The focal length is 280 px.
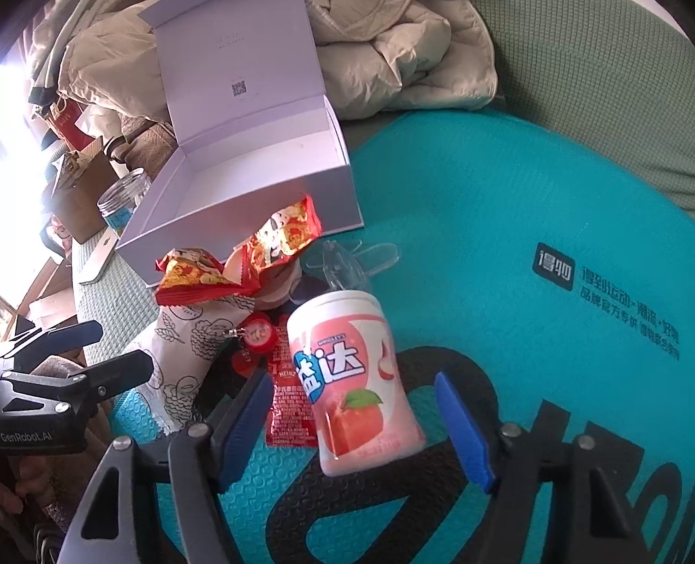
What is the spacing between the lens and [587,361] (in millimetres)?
135

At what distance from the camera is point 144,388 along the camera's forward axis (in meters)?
0.140

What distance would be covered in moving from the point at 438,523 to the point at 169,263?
0.207 meters

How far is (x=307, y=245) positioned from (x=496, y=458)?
0.438ft

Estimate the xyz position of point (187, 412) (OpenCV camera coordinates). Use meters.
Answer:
(-0.101, 0.080, 0.143)

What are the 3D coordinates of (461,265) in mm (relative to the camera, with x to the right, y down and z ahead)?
(84, -13, 196)

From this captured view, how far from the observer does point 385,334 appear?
0.131 metres

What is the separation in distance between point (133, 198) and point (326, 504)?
0.348 metres

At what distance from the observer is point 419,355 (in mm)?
163

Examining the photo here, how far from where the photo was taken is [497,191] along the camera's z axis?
0.784 feet

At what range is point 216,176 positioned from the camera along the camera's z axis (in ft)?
1.107

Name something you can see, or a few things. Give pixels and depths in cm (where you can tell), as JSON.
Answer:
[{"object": "gum bottle", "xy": [356, 383], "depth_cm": 11.2}, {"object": "beige jacket", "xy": [401, 47]}, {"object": "teal mat", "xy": [539, 208], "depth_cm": 22.0}]

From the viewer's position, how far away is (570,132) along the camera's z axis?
1.039ft

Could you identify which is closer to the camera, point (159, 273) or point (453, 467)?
point (453, 467)

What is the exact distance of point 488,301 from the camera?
176 mm

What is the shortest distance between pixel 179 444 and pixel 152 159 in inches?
18.55

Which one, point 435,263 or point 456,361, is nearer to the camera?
point 456,361

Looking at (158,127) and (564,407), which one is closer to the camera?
(564,407)
